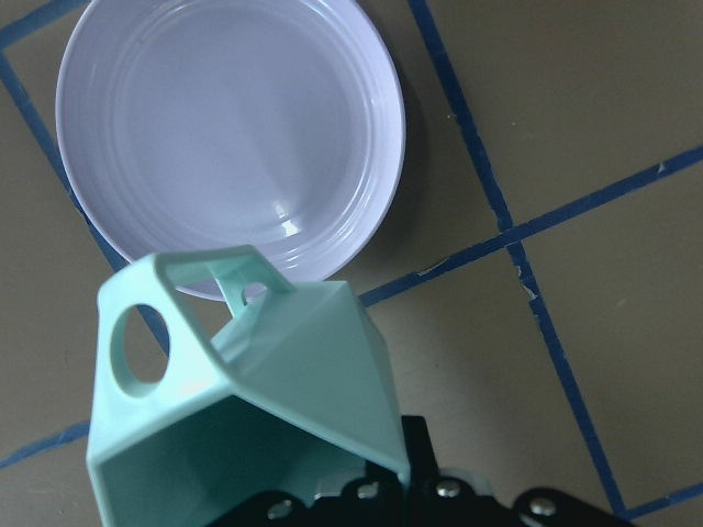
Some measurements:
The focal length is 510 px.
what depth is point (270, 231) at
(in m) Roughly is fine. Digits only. 0.33
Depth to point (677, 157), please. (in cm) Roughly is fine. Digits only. 32
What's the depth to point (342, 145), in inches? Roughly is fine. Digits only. 12
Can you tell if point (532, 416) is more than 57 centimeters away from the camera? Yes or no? No
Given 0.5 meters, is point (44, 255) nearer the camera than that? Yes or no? Yes
